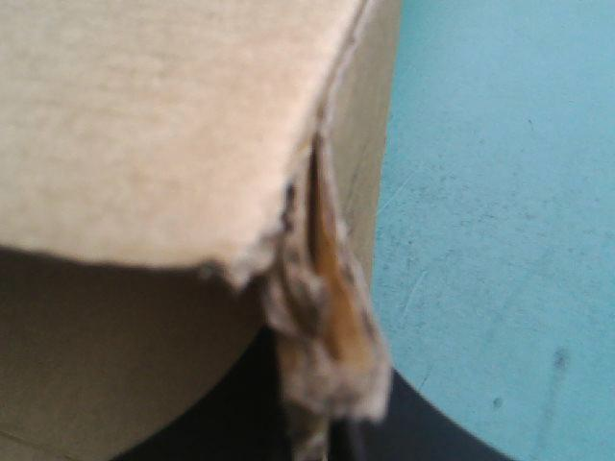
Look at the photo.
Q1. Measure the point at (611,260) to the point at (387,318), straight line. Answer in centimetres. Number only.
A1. 11.9

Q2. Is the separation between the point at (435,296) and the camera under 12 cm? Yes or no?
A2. no

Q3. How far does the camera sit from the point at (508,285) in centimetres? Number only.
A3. 24.4

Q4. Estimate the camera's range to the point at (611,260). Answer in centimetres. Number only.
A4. 24.6

